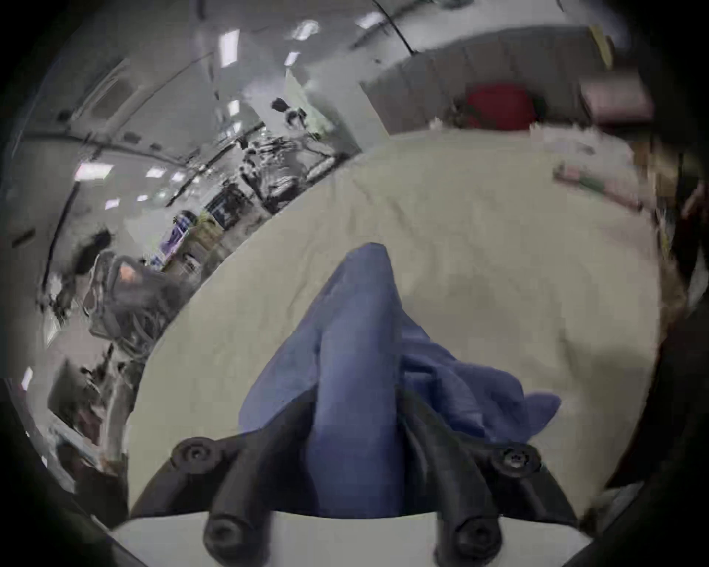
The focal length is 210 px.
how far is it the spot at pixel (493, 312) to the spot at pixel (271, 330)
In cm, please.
roughly 28.3 cm
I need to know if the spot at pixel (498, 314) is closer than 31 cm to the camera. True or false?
true
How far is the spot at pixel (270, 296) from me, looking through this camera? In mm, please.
roughly 365 mm
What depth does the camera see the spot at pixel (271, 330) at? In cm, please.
roughly 29.3 cm
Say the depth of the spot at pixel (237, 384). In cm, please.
roughly 25.1 cm
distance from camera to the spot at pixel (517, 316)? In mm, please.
roughly 133 mm
